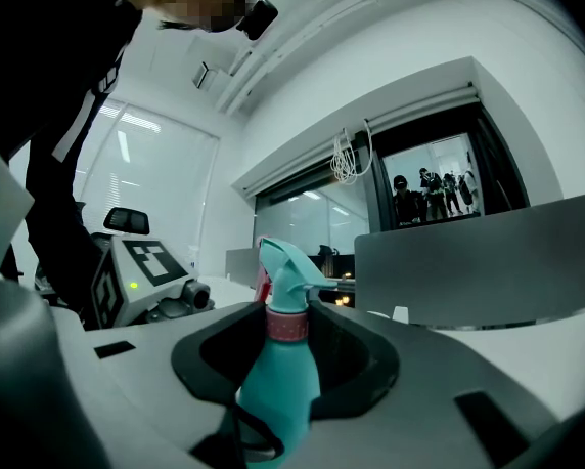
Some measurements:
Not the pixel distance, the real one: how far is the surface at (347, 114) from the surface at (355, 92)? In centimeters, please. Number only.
13.3
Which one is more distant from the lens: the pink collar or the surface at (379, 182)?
surface at (379, 182)
